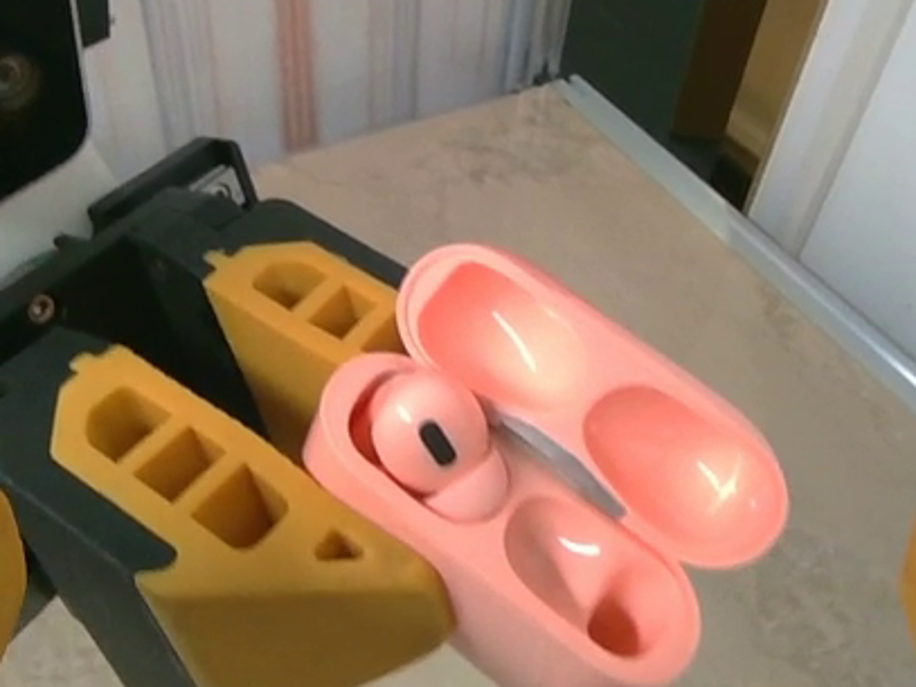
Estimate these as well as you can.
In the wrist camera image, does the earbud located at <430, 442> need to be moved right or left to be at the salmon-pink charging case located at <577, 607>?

Right.

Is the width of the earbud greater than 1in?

No.

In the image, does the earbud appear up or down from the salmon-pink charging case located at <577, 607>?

Up.

